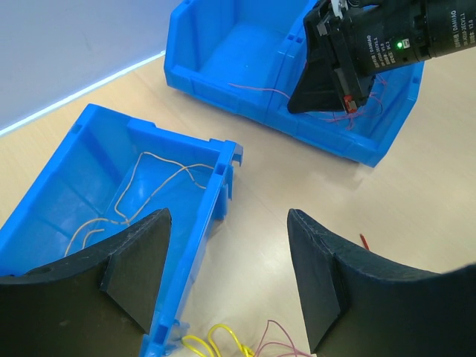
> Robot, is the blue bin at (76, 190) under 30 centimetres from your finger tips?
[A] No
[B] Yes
[B]
